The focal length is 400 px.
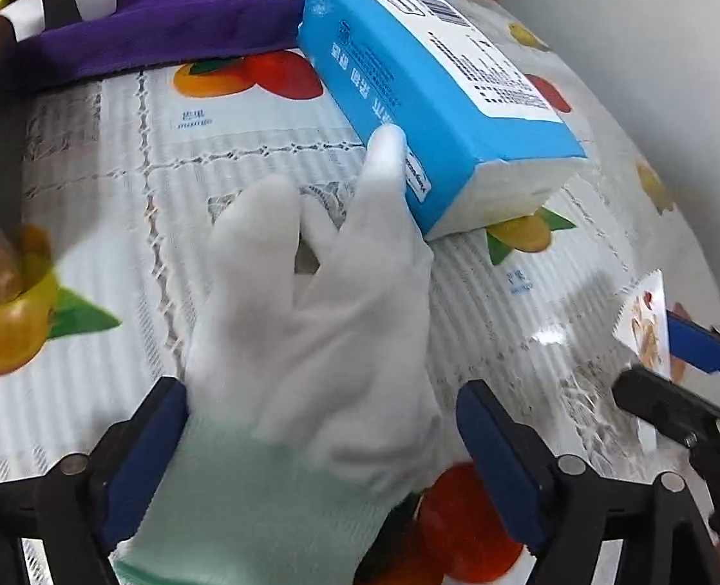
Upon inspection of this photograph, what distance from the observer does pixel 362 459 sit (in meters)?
0.111

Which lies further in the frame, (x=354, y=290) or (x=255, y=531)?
(x=354, y=290)

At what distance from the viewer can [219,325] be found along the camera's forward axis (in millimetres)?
113

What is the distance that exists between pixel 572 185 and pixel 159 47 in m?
0.273

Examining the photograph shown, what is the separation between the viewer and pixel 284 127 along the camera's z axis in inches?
7.05

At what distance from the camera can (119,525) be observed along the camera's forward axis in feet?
0.194

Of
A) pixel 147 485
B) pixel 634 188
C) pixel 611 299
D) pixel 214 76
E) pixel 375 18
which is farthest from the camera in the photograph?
pixel 634 188

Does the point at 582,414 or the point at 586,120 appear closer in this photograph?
the point at 582,414

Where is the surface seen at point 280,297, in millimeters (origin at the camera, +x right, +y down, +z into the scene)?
(-24, 1, 120)

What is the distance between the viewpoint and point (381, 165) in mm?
139

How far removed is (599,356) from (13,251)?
0.261 meters

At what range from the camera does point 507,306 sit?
0.561 ft

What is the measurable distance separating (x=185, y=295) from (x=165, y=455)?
0.058 meters

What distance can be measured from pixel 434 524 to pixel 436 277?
9.8 cm

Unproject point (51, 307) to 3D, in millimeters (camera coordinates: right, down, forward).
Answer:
(-108, 6, 108)

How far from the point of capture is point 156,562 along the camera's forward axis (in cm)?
8.3

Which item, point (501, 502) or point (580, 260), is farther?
point (580, 260)

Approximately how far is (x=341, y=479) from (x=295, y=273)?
66mm

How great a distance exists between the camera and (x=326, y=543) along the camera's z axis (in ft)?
0.328

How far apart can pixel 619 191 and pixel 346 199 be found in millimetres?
247

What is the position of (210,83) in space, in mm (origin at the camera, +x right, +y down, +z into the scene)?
(-77, -111, 177)

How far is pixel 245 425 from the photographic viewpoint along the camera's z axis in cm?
10.6

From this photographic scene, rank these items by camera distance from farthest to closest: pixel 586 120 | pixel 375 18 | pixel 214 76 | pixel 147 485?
pixel 586 120
pixel 214 76
pixel 375 18
pixel 147 485
